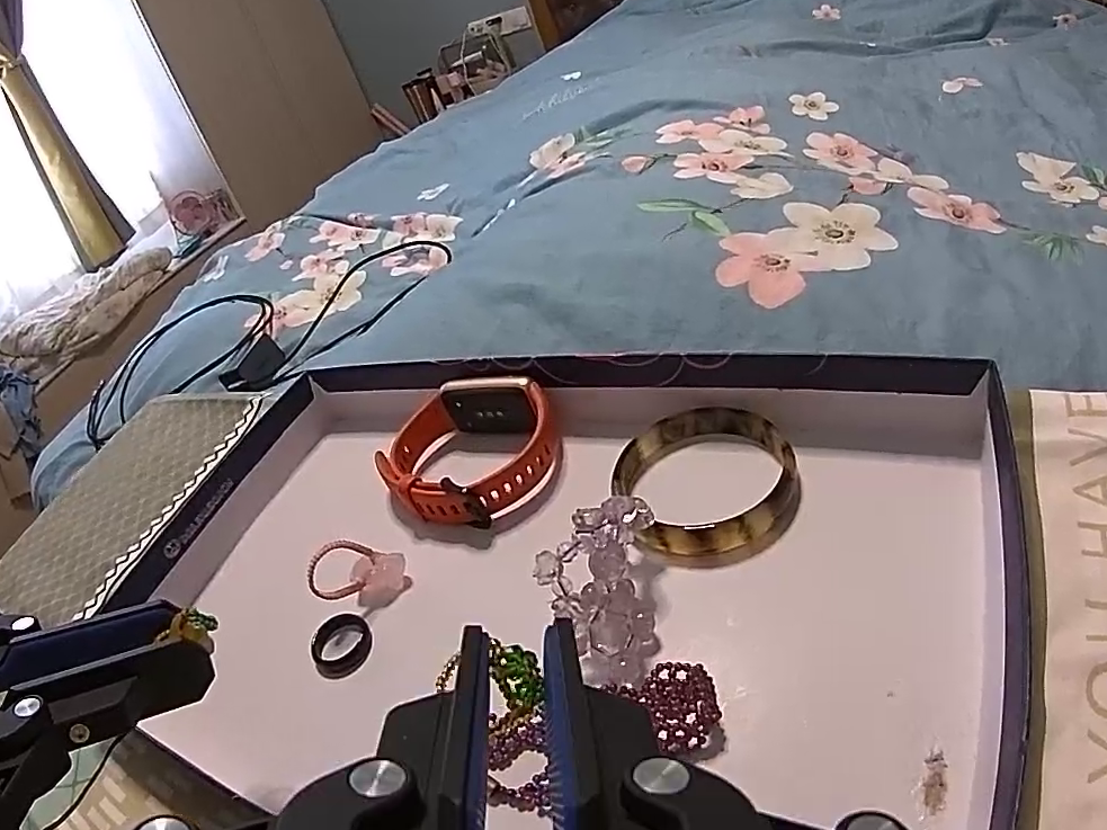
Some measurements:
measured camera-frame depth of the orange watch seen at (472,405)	11.0 inches.
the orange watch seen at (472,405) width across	2.6 inches.
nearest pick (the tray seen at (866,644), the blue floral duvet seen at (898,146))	The tray.
